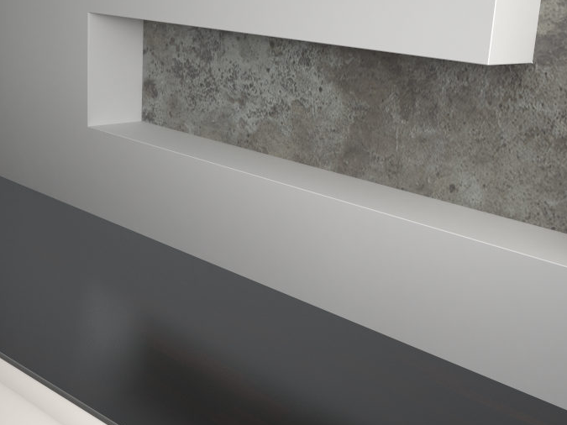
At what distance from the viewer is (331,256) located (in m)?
2.42

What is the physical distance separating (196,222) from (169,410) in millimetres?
1078

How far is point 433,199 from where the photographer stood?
2.43 metres

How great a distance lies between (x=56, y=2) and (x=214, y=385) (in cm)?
202

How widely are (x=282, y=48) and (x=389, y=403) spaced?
1.42 meters

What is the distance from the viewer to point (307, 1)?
2300 millimetres

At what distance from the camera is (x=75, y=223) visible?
3.19 m

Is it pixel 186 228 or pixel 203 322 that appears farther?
pixel 186 228

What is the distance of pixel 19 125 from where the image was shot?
3632 mm

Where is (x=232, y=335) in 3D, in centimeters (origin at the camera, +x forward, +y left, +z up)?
(227, 15, -37)

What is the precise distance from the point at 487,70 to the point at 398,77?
0.33 metres

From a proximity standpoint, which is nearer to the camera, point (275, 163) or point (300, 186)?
point (300, 186)

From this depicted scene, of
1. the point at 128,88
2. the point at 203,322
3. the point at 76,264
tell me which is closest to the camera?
the point at 203,322

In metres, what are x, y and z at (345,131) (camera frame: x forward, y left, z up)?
(2.64, -0.22, 0.29)

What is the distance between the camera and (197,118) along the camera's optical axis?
317 cm

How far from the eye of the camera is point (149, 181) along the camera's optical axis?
3011 mm

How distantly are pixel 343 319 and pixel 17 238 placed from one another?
4.53 ft

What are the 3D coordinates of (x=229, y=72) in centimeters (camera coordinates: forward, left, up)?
(300, 22, 57)

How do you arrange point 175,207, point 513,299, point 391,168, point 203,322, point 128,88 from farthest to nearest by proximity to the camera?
point 128,88 > point 175,207 > point 391,168 > point 203,322 > point 513,299

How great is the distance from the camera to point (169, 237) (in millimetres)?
2988

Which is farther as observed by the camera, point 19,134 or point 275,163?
point 19,134

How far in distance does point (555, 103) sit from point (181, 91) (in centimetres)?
168

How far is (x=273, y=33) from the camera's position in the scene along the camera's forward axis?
242 cm
